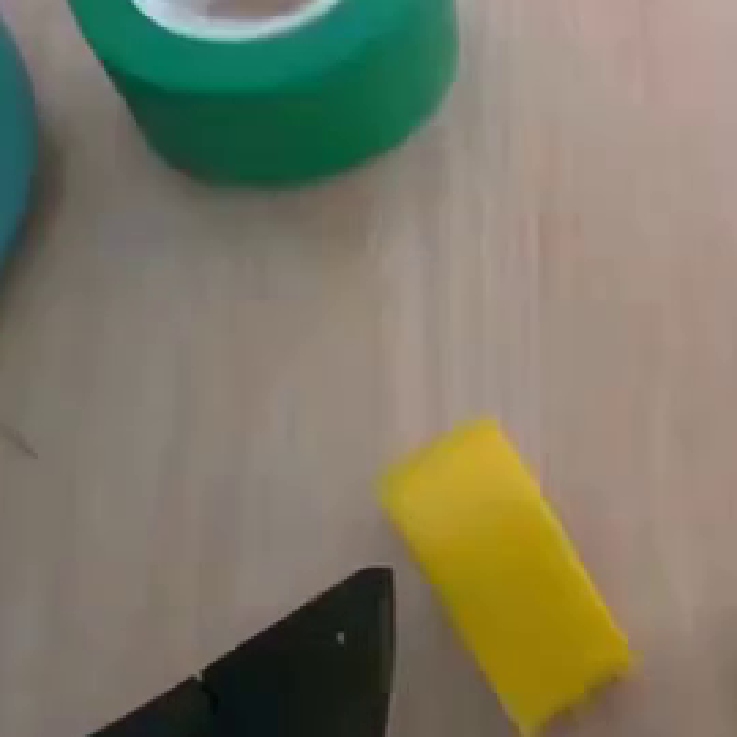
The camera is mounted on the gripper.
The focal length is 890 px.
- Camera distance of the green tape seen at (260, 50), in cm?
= 13.3
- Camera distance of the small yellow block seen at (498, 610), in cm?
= 10.7
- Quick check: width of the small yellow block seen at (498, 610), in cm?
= 1.7
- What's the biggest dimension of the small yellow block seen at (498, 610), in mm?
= 37
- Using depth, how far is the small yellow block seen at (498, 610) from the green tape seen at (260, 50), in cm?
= 9.1
